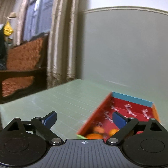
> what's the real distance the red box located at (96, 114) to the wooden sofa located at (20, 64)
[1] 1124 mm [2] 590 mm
1
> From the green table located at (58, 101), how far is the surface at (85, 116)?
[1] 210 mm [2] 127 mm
2
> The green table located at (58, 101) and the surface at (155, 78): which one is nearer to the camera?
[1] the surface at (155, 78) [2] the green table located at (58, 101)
2
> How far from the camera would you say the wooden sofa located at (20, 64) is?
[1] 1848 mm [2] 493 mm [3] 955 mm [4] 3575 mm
3
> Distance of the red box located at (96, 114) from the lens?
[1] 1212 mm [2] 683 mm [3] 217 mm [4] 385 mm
3
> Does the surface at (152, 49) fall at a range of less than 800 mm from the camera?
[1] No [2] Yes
2
